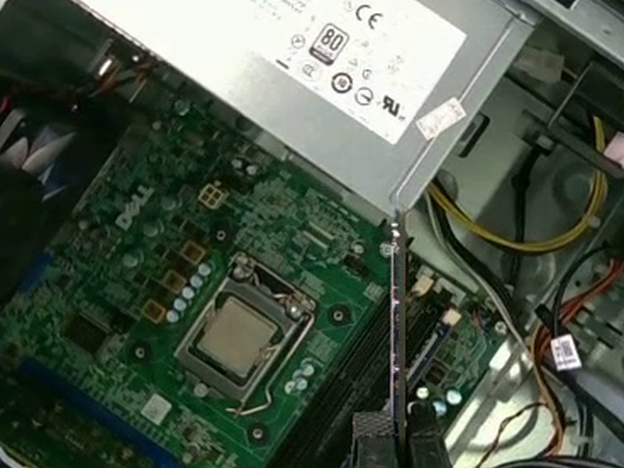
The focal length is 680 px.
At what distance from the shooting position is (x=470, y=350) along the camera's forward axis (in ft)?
1.166

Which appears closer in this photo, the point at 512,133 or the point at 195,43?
the point at 195,43

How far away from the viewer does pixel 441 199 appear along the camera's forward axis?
1.095 feet

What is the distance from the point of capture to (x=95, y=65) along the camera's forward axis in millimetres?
298

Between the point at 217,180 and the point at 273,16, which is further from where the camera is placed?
the point at 217,180

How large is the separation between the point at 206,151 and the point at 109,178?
0.173ft

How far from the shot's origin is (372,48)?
210 millimetres

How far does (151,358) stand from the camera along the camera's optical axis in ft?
1.195

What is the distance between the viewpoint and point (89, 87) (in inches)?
11.41

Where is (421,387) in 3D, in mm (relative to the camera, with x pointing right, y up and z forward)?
(56, -78, 347)

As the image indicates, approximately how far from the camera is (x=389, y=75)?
211 millimetres

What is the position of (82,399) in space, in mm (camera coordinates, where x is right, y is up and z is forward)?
(-118, -84, 362)

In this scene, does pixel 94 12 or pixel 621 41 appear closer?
pixel 621 41

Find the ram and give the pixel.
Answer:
[399, 306]

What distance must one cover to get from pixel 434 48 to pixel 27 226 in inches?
6.97

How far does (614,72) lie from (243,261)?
211 millimetres

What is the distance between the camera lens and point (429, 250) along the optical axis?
0.359 metres

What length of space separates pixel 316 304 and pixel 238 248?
0.050 metres
